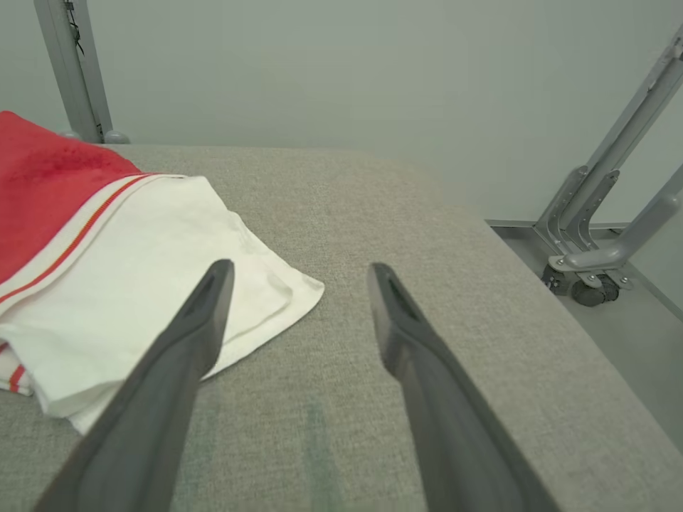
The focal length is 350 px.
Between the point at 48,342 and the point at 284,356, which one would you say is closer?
the point at 48,342

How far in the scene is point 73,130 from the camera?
20.40 inches

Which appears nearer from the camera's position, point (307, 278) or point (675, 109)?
point (307, 278)

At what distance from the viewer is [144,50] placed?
48.4cm

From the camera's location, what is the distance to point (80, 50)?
464mm

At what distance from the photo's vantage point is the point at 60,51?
45.1cm

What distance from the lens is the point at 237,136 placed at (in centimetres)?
60.5

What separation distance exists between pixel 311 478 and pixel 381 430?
3.8cm

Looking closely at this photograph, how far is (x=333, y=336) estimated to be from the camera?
0.187 metres

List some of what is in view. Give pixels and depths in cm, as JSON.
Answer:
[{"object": "sleeves", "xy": [150, 276], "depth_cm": 17.1}]

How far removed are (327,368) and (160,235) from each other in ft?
0.378

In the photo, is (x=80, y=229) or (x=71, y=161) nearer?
(x=80, y=229)

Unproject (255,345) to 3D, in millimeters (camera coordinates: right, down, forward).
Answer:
(-43, 44, 170)

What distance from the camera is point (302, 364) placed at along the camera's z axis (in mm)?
171

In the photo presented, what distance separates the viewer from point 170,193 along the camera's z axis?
7.65 inches

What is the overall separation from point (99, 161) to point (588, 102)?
2.877 ft

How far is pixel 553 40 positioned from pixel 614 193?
444 millimetres

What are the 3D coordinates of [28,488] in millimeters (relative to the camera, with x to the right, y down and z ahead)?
(-111, 83, 109)
